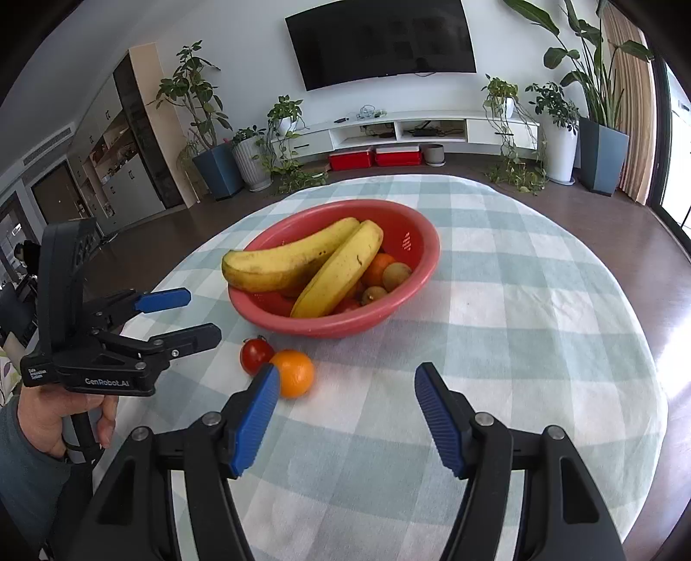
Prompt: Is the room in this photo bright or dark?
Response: The room is bright, with daylight coming in from the right.

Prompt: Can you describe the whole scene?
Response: A round table with a checked cloth stands in a living room, holding a bowl of fruit with a few more pieces beside it. A person on the left holds a black gripper with blue pads, and another gripper reaches in from the bottom. Behind the table are a wall-mounted TV, a low white cabinet and several potted plants.

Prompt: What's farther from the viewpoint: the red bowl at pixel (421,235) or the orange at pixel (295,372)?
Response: The red bowl

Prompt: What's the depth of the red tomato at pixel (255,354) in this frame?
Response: 20.1 cm

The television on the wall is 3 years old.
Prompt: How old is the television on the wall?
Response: 3 years old

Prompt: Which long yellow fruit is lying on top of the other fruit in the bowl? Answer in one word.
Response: Bananas

